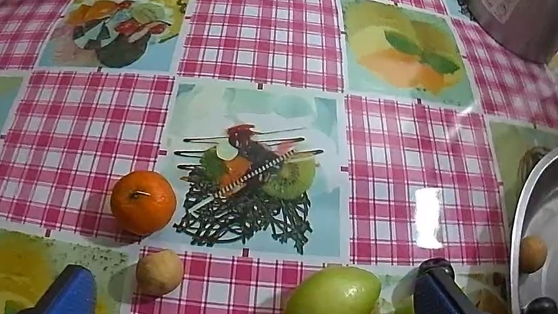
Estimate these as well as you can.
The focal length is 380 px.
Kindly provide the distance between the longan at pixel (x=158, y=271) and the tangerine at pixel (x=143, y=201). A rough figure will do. 38 millimeters.
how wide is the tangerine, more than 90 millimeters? No.
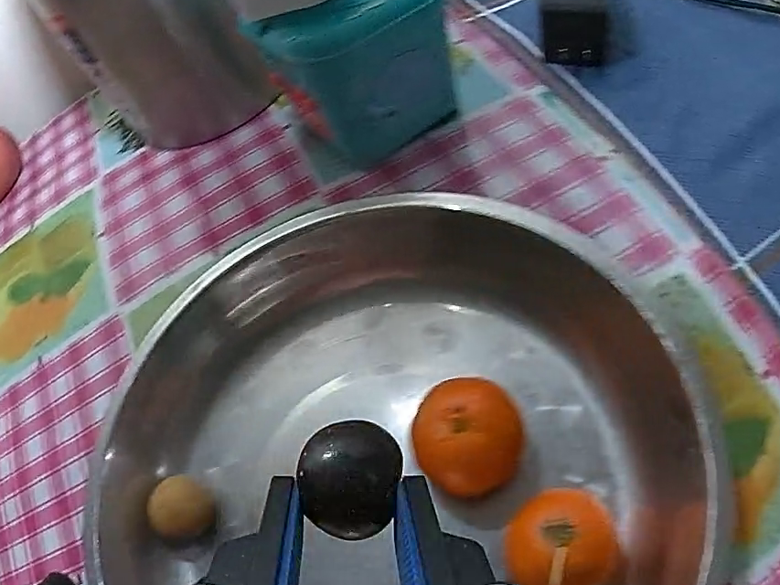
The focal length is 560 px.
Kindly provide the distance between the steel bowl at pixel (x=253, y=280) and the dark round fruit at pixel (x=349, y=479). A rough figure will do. 135 millimeters.
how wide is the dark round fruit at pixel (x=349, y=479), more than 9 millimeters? Yes.
